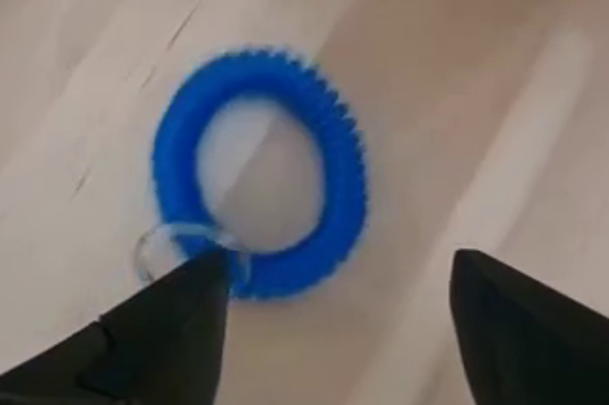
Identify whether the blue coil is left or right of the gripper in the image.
Left.
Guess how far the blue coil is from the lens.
Around 143 millimetres.
